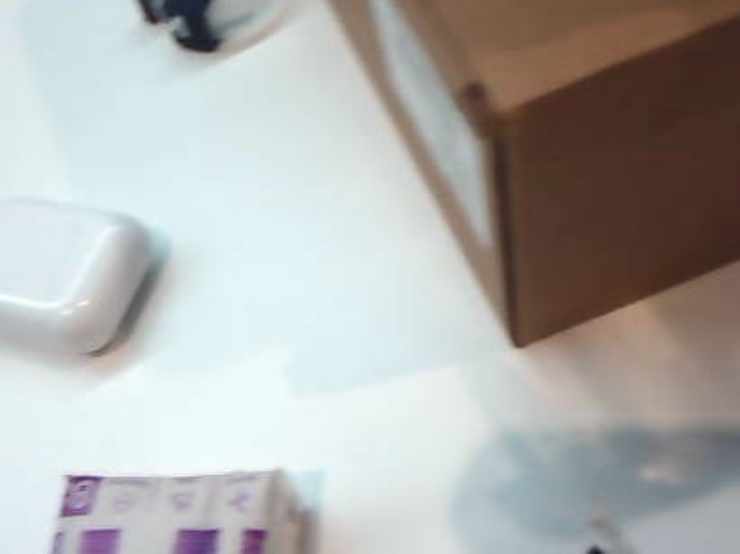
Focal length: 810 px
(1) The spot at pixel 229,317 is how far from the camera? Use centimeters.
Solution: 22.9 cm.
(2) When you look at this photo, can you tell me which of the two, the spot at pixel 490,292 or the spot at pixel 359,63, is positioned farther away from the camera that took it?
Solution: The spot at pixel 359,63.
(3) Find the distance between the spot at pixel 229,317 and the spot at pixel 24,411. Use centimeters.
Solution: 6.2 cm.
